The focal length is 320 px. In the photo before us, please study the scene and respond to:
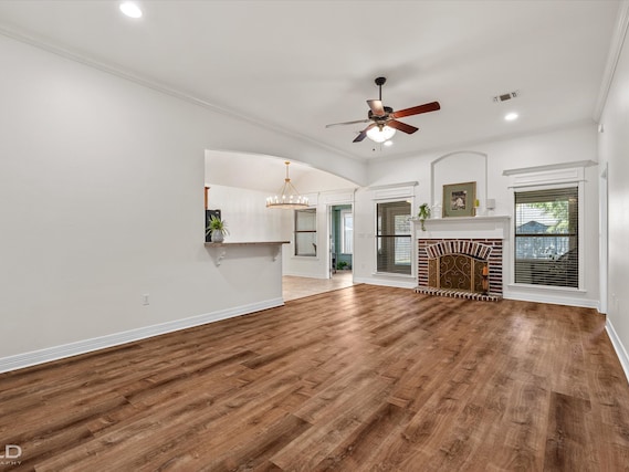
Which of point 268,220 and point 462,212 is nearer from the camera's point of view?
point 462,212

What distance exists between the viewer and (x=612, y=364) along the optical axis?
3106 mm

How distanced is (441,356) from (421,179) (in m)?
4.82

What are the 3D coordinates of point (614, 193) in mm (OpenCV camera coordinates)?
(3322, -468, 3746)

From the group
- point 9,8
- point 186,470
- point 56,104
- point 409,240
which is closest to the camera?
point 186,470

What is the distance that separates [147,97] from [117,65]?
0.43m

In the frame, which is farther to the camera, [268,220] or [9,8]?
[268,220]

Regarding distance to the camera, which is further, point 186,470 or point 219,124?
point 219,124

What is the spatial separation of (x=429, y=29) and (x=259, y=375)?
136 inches

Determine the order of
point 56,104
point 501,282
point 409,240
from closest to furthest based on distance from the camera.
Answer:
point 56,104 → point 501,282 → point 409,240

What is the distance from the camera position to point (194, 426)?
6.54 feet

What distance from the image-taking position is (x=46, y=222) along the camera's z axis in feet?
9.84

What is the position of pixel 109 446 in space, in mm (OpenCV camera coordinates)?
(-1170, 1198, 1781)

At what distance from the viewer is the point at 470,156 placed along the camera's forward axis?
6.74 metres

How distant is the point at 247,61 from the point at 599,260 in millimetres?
6105

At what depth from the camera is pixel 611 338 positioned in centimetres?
377

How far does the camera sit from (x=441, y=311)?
5.21 meters

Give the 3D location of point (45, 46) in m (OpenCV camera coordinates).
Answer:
(-2.60, -1.83, 2.99)

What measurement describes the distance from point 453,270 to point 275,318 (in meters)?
4.06

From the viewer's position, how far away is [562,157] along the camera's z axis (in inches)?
229

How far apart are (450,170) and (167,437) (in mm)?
6822

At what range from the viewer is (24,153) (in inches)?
113

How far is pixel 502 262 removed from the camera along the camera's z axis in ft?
20.6
